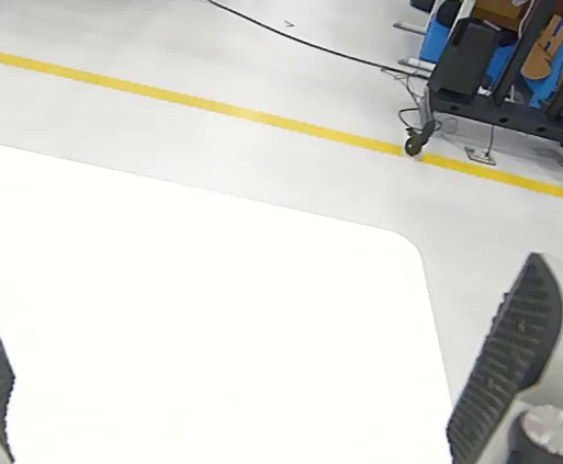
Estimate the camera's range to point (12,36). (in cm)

Estimated at 226.1 cm.

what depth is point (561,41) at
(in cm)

Looks like 243.9 cm.

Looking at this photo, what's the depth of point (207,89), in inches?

I'd say 91.0 in.

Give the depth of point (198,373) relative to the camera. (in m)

0.343 m from the camera.

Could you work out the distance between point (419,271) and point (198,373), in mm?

Around 234 mm.

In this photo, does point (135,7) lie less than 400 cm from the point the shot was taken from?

yes

